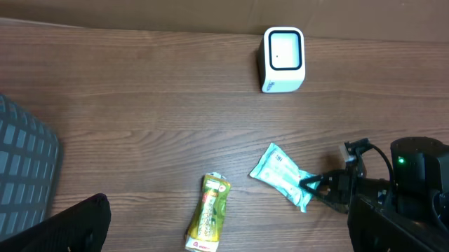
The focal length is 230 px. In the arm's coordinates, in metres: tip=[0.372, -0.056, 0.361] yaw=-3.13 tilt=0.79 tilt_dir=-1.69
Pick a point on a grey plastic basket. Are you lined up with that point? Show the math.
Grey plastic basket: at (30, 146)
Going straight down, the gripper lands at: (199, 204)
Gap right in the image ≈ -0.252 m
Gap up in the image ≈ 0.076 m
Image right, in the arm's axes = (cos(yaw), sin(yaw)) = (cos(-3.13), sin(-3.13)) = (-1.000, -0.012)
Image up, in the arm's axes = (-sin(yaw), cos(yaw)) = (0.012, -1.000)
Move = gap right × image right + gap up × image up = -0.252 × (-1.000, -0.012) + 0.076 × (0.012, -1.000) = (0.253, -0.073) m
Target = tip + move = (0.372, -0.056) + (0.253, -0.073) = (0.625, -0.129) m
Distance to move = √(0.253² + (-0.073)²) = 0.263 m
Lined up (within 0.02 m)? 0.263 ≥ 0.02, so no
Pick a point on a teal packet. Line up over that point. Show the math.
Teal packet: at (276, 170)
Going straight down, the gripper lands at: (199, 204)
Gap right in the image ≈ 0.154 m
Gap up in the image ≈ 0.067 m
Image right, in the arm's axes = (cos(yaw), sin(yaw)) = (cos(-3.13), sin(-3.13)) = (-1.000, -0.012)
Image up, in the arm's axes = (-sin(yaw), cos(yaw)) = (0.012, -1.000)
Move = gap right × image right + gap up × image up = 0.154 × (-1.000, -0.012) + 0.067 × (0.012, -1.000) = (-0.153, -0.069) m
Target = tip + move = (0.372, -0.056) + (-0.153, -0.069) = (0.219, -0.125) m
Distance to move = √((-0.153)² + (-0.069)²) = 0.168 m
Lined up before moving (within 0.02 m)? 0.168 ≥ 0.02, so no
